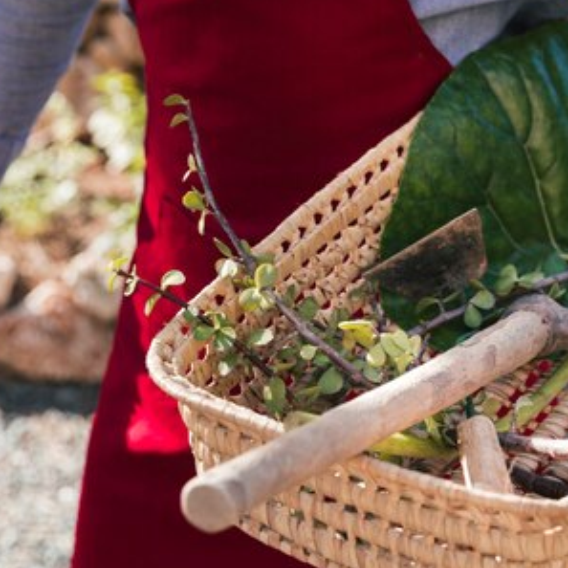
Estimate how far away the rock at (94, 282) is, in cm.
373.8
